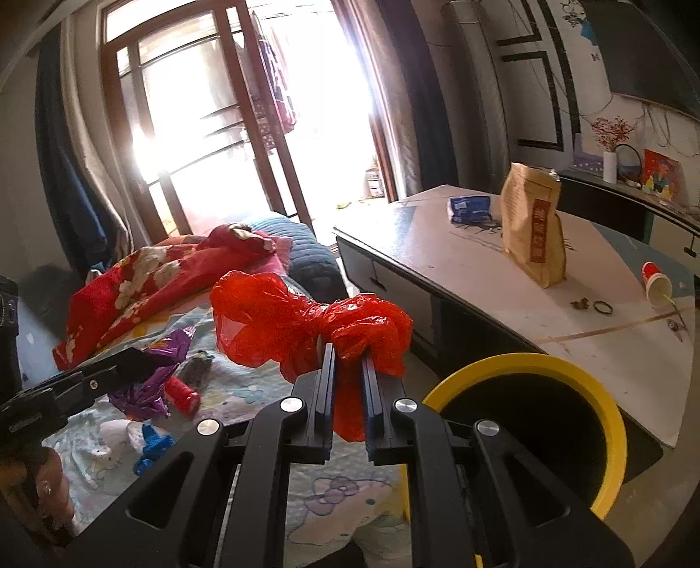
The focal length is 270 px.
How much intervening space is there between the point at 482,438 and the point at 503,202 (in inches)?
26.29

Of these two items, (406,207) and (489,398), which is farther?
(406,207)

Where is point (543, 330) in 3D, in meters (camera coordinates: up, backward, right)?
(-0.081, -0.399, 0.364)

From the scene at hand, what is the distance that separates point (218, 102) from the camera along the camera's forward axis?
1253mm

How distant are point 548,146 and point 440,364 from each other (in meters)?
1.930

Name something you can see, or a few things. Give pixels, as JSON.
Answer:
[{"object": "yellow-rimmed bin", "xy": [613, 433]}]

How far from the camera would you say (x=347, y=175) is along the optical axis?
281.2 cm

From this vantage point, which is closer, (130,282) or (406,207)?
(130,282)

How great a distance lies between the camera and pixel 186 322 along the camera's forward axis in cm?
43.0

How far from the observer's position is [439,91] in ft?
4.817

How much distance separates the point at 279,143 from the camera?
1532 mm

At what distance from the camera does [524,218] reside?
0.476 metres

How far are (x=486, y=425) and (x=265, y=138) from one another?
5.972ft

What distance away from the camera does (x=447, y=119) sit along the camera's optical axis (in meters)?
1.591

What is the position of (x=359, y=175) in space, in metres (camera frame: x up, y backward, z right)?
(1.275, -2.883, 0.127)

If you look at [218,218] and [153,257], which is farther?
[218,218]

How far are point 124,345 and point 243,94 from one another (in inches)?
61.65

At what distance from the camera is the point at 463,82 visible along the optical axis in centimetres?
143.4
